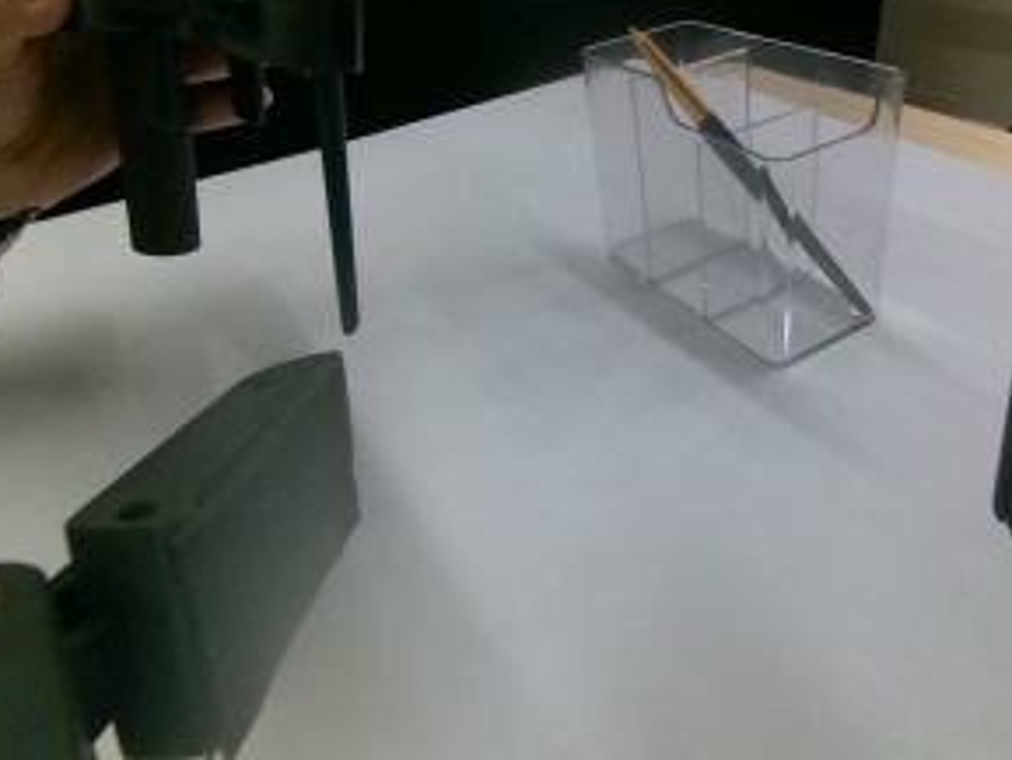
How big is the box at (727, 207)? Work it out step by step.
True span: about 12.3 cm
Endpoints: (714, 328), (746, 35)
Span in pixels = sqrt((746 - 714)^2 + (328 - 35)^2) = 295 px
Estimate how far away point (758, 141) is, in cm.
28.9
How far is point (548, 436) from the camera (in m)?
0.275
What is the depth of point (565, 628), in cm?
20.9
